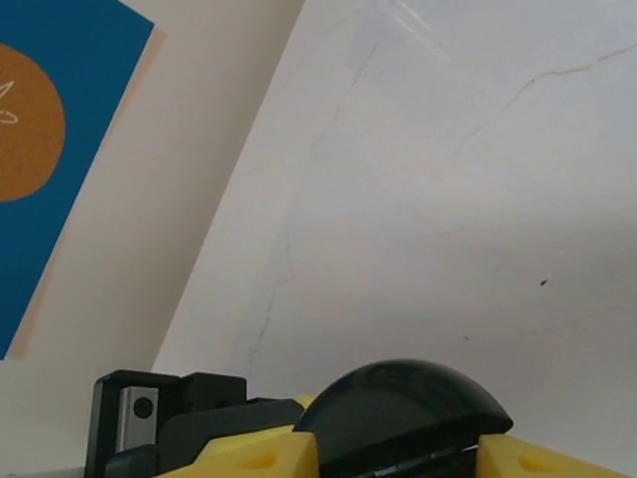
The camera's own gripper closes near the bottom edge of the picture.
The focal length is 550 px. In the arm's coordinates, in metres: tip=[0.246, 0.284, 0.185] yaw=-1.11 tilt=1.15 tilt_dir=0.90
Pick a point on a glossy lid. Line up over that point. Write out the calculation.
Glossy lid: at (395, 415)
Where the gripper would land: (398, 462)
Error right in the picture ~ 0.001 m
Error up in the picture ~ 0.007 m
Picture right, in the arm's axes = (cos(yaw), sin(yaw)) = (cos(-1.11), sin(-1.11)) = (0.445, -0.896)
Picture up, in the arm's axes = (-sin(yaw), cos(yaw)) = (0.896, 0.445)
Move = error right * picture right + error up * picture up = 0.001 * (0.445, -0.896) + 0.007 * (0.896, 0.445) = (0.007, 0.002) m
Goal = tip + move = (0.246, 0.284) + (0.007, 0.002) = (0.253, 0.286) m
Distance to move = sqrt(0.007**2 + 0.002**2) = 0.007 m
Lined up already (within 0.02 m)? 0.007 < 0.02, so yes
